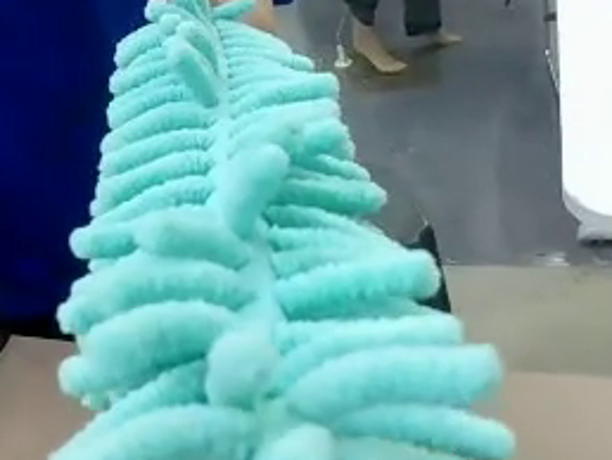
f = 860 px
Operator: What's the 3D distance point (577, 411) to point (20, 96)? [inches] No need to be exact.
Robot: ~17 inches
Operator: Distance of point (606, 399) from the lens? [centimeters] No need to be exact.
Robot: ~43 centimeters
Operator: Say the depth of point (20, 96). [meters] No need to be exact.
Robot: ~0.58 meters
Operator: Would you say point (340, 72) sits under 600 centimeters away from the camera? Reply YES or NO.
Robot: YES
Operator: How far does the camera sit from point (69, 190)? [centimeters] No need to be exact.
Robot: ~65 centimeters
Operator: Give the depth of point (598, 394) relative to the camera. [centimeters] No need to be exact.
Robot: ~43 centimeters
